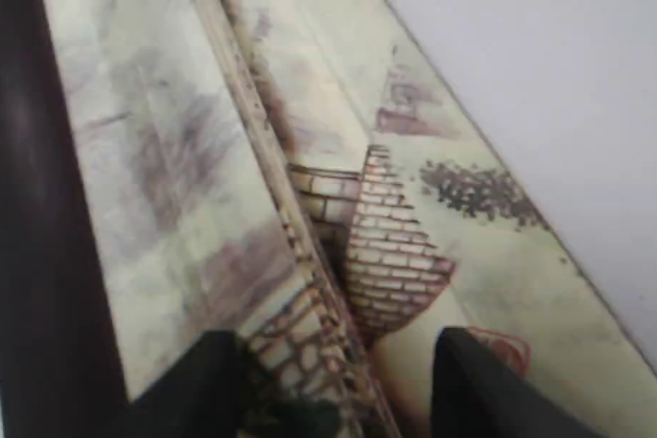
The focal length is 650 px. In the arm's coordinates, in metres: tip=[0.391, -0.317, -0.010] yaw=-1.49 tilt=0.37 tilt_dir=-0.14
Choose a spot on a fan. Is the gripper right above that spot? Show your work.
Fan: pixel (388, 245)
Going straight down, the gripper lands at: (333, 378)
Gap right in the image ≈ 0.013 m
Gap up in the image ≈ 0.025 m
Image right, in the arm's axes = (cos(yaw), sin(yaw)) = (cos(-1.49), sin(-1.49)) = (0.081, -0.997)
Image up, in the arm's axes = (-sin(yaw), cos(yaw)) = (0.997, 0.081)
Move = gap right * image right + gap up * image up = 0.013 * (0.081, -0.997) + 0.025 * (0.997, 0.081) = (0.026, -0.011) m
Target = tip + move = (0.391, -0.317) + (0.026, -0.011) = (0.417, -0.328) m
Length of the move = sqrt(0.026^2 + (-0.011)^2) = 0.028 m
Lined up (within 0.02 m)? 0.028 >= 0.02, so no
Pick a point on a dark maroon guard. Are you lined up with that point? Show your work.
Dark maroon guard: pixel (29, 236)
Going straight down, the gripper lands at: (333, 378)
Gap right in the image ≈ -0.058 m
Gap up in the image ≈ 0.027 m
Image right, in the arm's axes = (cos(yaw), sin(yaw)) = (cos(-1.49), sin(-1.49)) = (0.081, -0.997)
Image up, in the arm's axes = (-sin(yaw), cos(yaw)) = (0.997, 0.081)
Move = gap right * image right + gap up * image up = -0.058 * (0.081, -0.997) + 0.027 * (0.997, 0.081) = (0.022, 0.060) m
Target = tip + move = (0.391, -0.317) + (0.022, 0.060) = (0.413, -0.257) m
Length of the move = sqrt(0.022^2 + 0.060^2) = 0.064 m
Lined up (within 0.02 m)? 0.064 >= 0.02, so no
